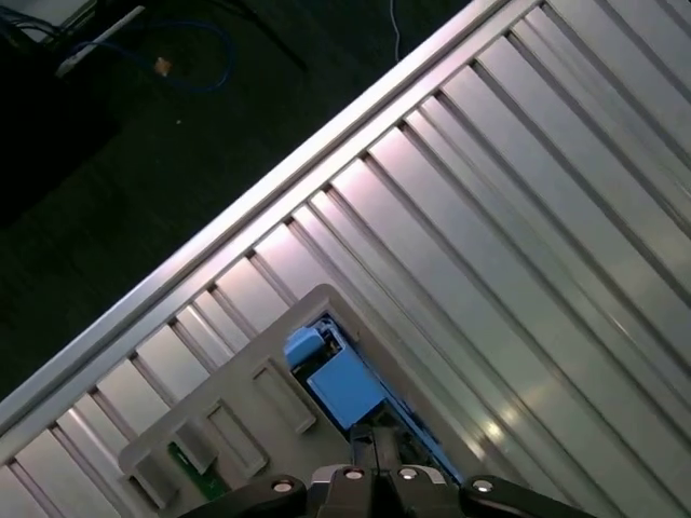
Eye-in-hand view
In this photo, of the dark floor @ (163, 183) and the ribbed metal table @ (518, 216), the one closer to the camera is the ribbed metal table.
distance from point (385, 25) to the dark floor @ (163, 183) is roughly 76 cm
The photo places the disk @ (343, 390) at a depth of 17 cm.
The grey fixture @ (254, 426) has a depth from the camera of 32 cm.
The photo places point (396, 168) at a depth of 34 cm.
